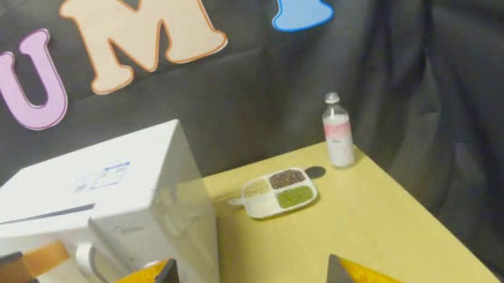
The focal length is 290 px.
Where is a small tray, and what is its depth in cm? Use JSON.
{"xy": [280, 191], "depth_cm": 61.5}
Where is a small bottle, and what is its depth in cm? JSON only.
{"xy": [337, 121], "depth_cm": 60.1}
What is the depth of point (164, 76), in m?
0.677
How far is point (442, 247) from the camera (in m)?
0.345
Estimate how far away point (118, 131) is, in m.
0.725
